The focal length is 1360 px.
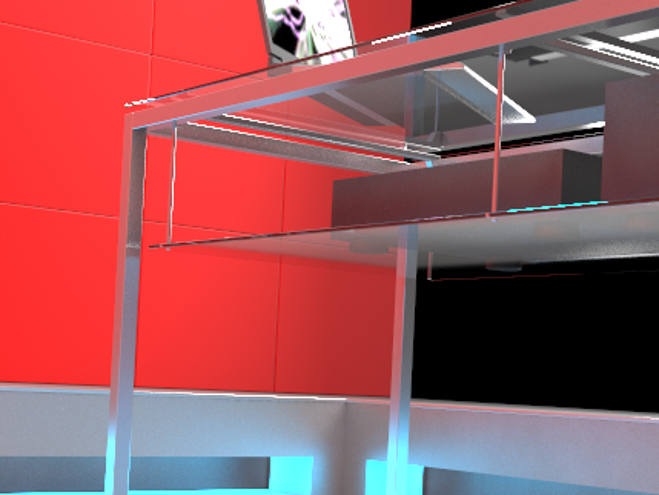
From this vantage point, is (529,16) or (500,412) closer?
(529,16)

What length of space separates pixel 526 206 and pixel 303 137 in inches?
24.8

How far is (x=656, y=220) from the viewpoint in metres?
1.35

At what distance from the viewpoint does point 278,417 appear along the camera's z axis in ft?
11.3

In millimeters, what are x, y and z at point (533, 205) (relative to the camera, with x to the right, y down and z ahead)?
(234, -49, 1554)

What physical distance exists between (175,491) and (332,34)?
1.73 meters

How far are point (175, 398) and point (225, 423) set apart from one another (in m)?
0.15

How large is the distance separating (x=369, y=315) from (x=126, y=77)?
1.15 metres

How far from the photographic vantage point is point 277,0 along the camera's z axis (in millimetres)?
1888

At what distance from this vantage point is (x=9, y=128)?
392cm

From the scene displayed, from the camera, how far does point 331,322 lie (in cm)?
454

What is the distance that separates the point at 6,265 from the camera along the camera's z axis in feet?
12.8

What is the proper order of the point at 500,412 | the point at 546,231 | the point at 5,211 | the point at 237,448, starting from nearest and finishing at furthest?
the point at 546,231
the point at 500,412
the point at 237,448
the point at 5,211

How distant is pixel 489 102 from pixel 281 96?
0.99 feet

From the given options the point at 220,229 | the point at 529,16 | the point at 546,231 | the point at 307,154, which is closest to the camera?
the point at 529,16

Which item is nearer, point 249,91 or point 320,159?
point 249,91

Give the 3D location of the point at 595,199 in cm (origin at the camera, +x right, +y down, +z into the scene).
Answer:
(30, -6, 155)

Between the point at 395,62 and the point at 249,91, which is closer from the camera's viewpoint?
the point at 395,62

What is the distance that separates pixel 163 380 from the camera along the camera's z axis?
164 inches

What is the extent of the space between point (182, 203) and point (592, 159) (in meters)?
2.79

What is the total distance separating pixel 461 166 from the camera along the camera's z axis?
1.66m

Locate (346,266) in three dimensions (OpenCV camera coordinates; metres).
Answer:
(0.03, 0.03, 2.10)

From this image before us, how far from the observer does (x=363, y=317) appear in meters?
4.63
